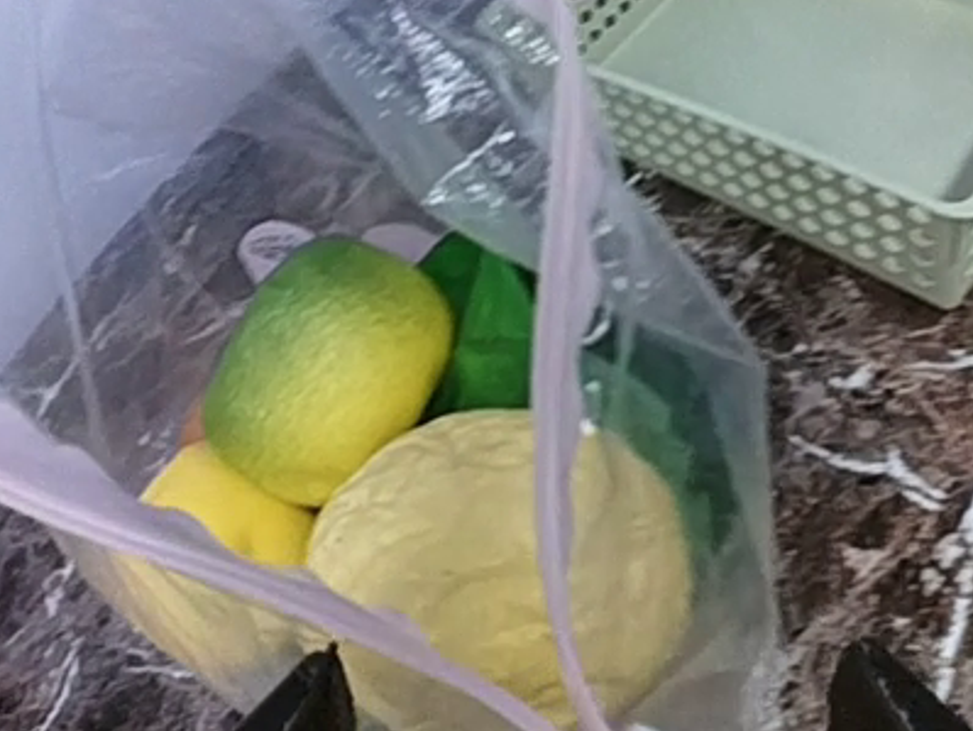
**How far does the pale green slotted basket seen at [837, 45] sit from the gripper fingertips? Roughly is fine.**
43 centimetres

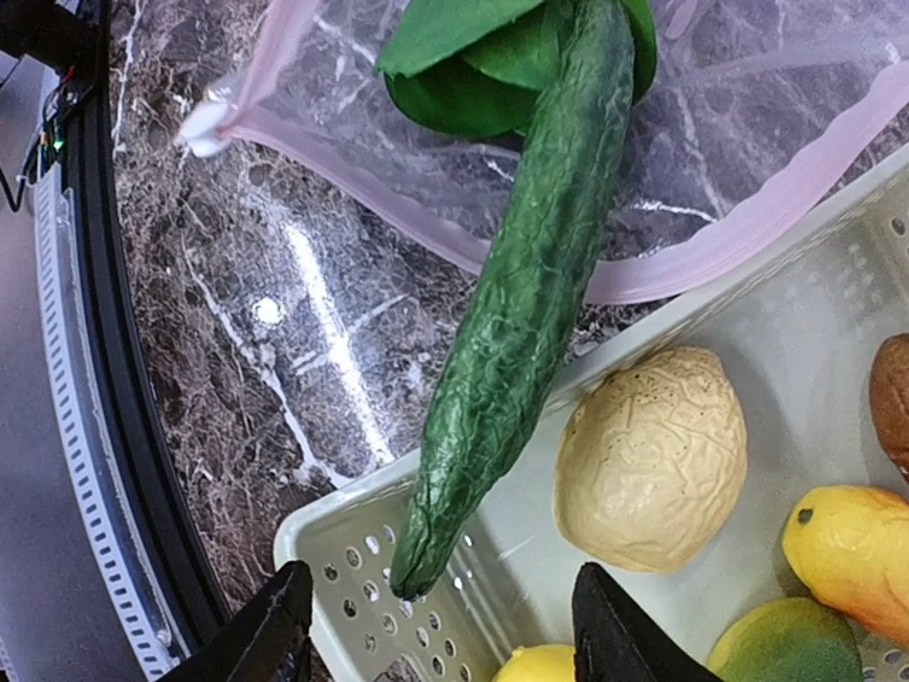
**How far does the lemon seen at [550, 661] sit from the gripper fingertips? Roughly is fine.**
11 centimetres

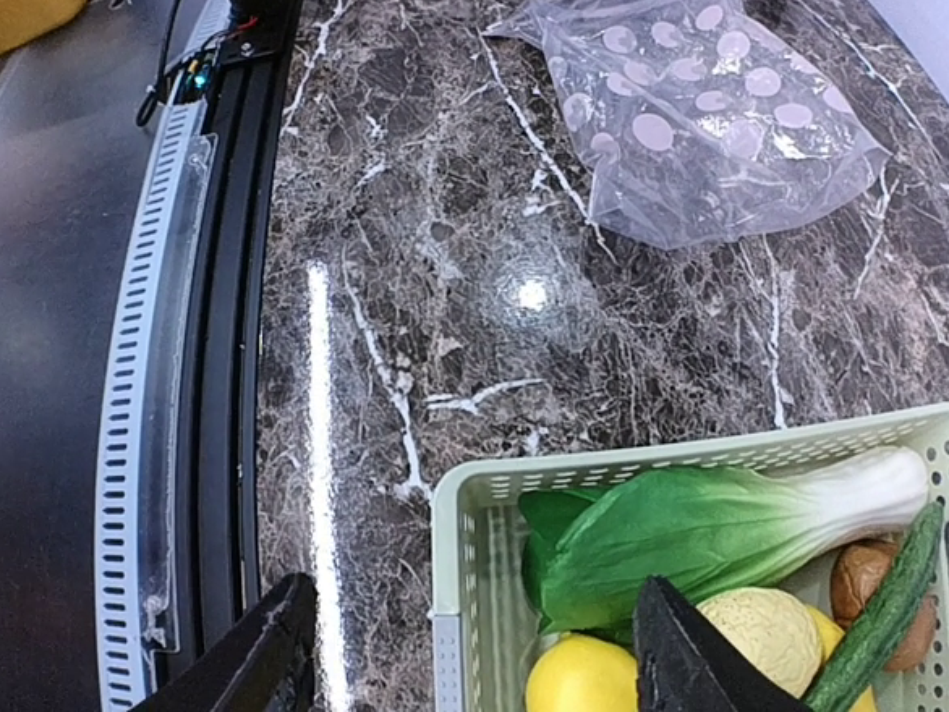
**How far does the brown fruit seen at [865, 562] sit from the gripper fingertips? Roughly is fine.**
27 centimetres

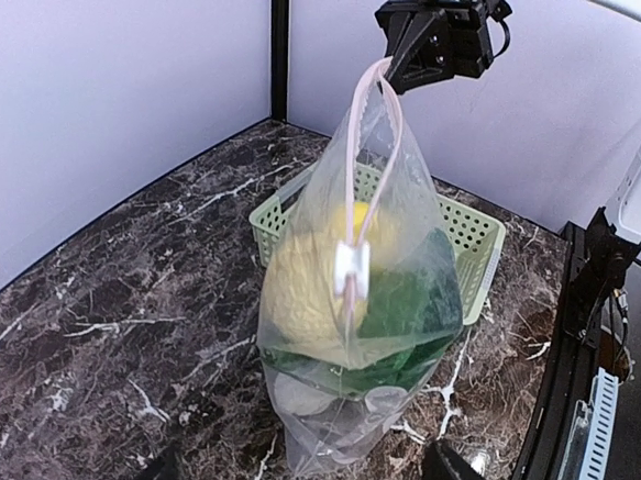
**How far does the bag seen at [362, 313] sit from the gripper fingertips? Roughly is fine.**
11 centimetres

